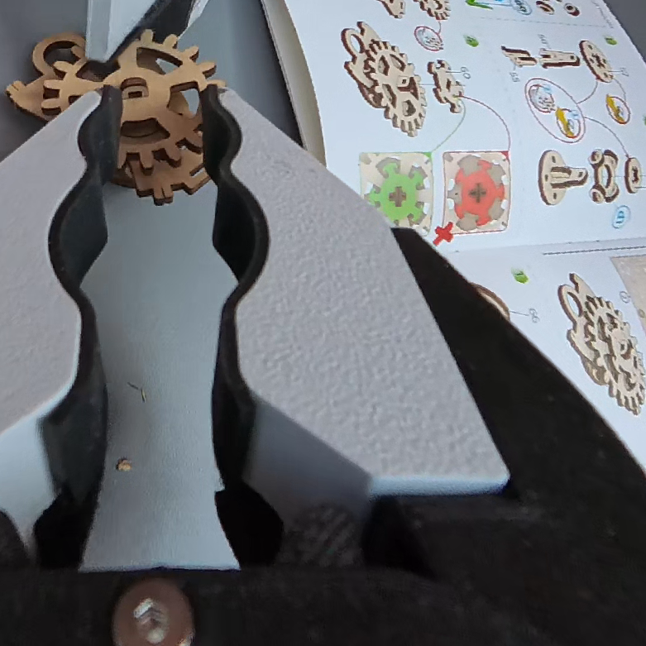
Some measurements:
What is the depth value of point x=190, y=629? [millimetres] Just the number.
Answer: 56
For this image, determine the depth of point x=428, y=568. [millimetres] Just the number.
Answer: 68
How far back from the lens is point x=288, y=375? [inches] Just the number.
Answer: 3.1
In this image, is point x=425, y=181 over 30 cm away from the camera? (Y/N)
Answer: N
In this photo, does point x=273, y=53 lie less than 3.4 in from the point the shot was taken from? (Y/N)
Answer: N
